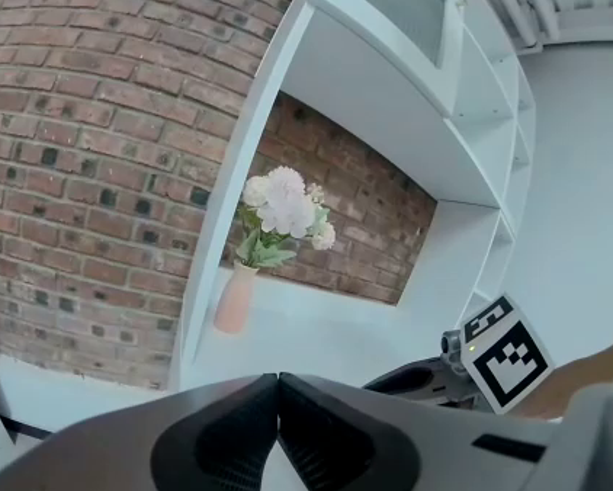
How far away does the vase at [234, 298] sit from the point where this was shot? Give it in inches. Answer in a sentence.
The distance between the lens and the vase at [234, 298] is 14.1 inches.
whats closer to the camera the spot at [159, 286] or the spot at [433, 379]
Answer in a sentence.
Of the spot at [159, 286] and the spot at [433, 379], nearest the camera position is the spot at [433, 379].
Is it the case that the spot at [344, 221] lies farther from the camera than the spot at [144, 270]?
yes
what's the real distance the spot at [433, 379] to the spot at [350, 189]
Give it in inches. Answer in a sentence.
distance from the spot at [433, 379] to the spot at [350, 189] is roughly 22.3 inches
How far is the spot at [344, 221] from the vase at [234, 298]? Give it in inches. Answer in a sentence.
A string stretched from the spot at [344, 221] to the vase at [234, 298] would measure 17.3 inches.
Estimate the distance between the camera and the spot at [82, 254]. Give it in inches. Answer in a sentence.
The range from the camera to the spot at [82, 254] is 14.2 inches.
